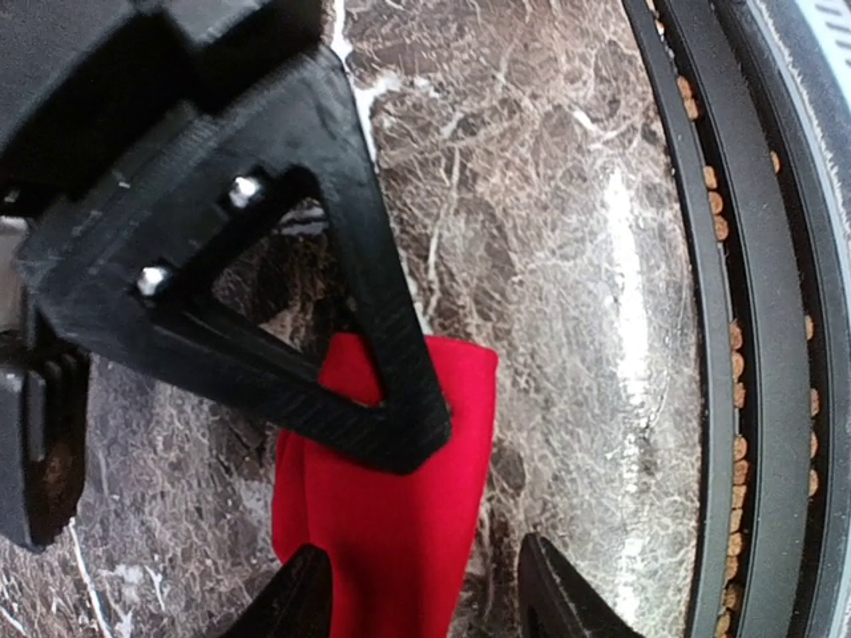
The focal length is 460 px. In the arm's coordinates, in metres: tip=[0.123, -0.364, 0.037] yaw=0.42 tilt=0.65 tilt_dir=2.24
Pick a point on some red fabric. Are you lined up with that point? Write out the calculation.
Red fabric: pixel (396, 534)
Spot straight below the gripper: (425, 556)
Offset right in the image: about -0.006 m
Offset up in the image: about 0.006 m
Image right, in the arm's axes = (cos(yaw), sin(yaw)) = (cos(0.42), sin(0.42)) = (0.913, 0.408)
Image up, in the arm's axes = (-sin(yaw), cos(yaw)) = (-0.408, 0.913)
Move = offset right * image right + offset up * image up = -0.006 * (0.913, 0.408) + 0.006 * (-0.408, 0.913) = (-0.008, 0.003) m
Target = tip + move = (0.123, -0.364) + (-0.008, 0.003) = (0.115, -0.361) m
Distance to move = sqrt((-0.008)^2 + 0.003^2) = 0.009 m
Lined up (within 0.02 m)? 0.009 < 0.02, so yes
